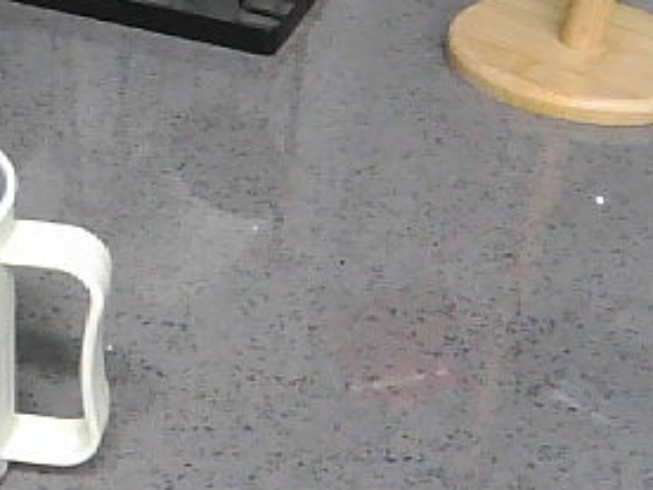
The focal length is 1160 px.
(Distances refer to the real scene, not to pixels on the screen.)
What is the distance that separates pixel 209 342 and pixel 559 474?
0.12m

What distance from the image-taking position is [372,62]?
23.98 inches

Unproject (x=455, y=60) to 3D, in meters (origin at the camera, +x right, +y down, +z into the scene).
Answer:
(0.065, -0.094, 0.614)

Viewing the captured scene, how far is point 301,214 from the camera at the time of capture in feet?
1.60

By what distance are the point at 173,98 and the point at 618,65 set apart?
0.23 meters

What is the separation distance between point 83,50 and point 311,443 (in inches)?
11.09

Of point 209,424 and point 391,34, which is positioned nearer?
point 209,424

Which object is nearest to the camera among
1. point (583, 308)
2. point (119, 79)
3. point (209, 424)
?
point (209, 424)

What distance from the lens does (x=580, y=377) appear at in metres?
0.42

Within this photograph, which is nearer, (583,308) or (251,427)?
(251,427)

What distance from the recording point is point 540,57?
617 mm

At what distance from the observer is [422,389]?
0.40m

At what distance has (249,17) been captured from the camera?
2.048 ft

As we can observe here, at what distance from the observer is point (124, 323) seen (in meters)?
0.41

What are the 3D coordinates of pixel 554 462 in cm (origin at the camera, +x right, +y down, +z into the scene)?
(7.2, 7.0, 38.2)

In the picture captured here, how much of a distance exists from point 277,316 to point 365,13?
10.98 inches

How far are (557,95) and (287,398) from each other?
0.26m

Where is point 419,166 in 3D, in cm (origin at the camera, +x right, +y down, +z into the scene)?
(4.1, -3.5, 53.2)

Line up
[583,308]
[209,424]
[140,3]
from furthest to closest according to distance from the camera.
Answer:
[140,3] > [583,308] > [209,424]

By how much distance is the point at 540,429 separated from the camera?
1.294ft

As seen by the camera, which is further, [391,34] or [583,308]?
[391,34]

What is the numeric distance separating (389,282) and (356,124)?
12.6cm

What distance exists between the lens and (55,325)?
40.8cm
